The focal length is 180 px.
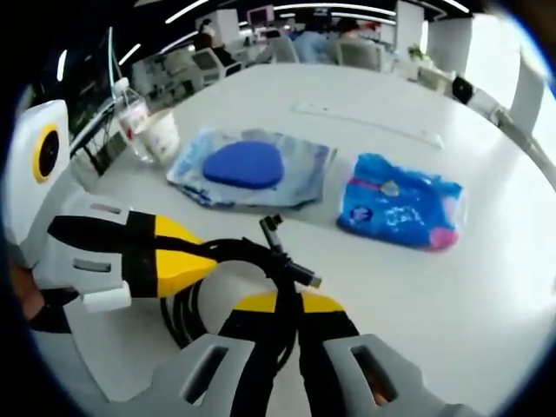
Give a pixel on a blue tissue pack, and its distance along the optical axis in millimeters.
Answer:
(405, 208), 149 millimeters

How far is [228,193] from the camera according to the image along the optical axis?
0.20 metres

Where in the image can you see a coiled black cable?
[278, 261]

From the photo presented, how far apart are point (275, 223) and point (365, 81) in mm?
597

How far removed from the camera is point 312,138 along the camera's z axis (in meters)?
0.25

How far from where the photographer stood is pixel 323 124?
0.894 feet

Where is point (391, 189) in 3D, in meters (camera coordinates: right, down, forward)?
(0.103, -0.021, 0.160)

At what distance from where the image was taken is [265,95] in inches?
15.11

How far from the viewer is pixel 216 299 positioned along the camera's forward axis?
0.14 meters

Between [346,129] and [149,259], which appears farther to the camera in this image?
[346,129]

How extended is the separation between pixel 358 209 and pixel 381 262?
52mm

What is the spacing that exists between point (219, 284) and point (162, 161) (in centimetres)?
21.9

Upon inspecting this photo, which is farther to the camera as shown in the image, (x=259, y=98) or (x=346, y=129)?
(x=259, y=98)

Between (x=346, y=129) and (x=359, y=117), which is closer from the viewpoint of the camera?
(x=346, y=129)

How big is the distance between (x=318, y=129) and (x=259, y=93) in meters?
0.26

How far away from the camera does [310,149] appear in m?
0.21

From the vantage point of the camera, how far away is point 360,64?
117.3 centimetres

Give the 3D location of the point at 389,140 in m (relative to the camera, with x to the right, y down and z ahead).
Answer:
(0.162, -0.111, 0.240)

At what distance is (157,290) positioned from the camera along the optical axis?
0.08m
